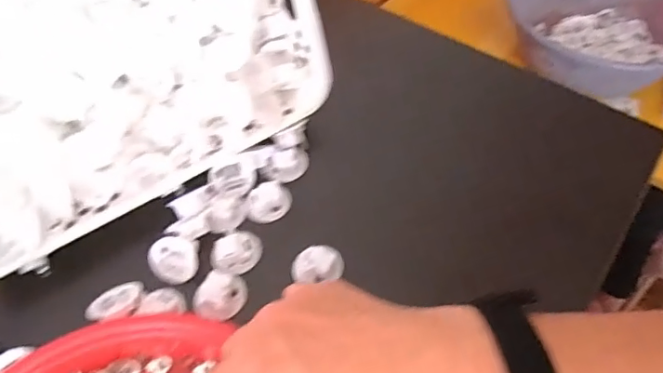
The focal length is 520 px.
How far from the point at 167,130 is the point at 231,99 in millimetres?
52

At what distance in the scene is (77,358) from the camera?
0.328m

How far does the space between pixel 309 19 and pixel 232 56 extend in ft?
0.215

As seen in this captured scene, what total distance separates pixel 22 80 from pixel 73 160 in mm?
67

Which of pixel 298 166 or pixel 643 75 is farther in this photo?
pixel 643 75

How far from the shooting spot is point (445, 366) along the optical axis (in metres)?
0.203

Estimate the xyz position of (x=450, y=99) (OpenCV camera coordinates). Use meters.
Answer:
(0.111, -0.080, 0.474)

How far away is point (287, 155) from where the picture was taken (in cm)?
41.7

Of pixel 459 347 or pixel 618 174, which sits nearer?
pixel 459 347

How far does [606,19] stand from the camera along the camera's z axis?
85.3 cm

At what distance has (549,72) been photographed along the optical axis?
2.441ft

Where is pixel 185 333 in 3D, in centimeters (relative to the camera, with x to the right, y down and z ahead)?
(-9.4, 9.4, 34.3)

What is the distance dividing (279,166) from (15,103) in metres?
0.190

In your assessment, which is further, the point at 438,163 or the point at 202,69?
the point at 438,163

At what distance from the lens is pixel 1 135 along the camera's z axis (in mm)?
361

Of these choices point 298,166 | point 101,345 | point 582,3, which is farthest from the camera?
point 582,3

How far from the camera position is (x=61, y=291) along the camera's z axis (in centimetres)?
40.7

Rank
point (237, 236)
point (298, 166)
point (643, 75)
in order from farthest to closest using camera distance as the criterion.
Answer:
point (643, 75) → point (298, 166) → point (237, 236)

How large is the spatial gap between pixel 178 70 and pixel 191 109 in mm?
31

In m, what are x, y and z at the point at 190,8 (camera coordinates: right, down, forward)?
(-0.107, -0.134, 0.390)

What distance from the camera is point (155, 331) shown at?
344 millimetres

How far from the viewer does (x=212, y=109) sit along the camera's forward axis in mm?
399

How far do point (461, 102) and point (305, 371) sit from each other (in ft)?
1.060
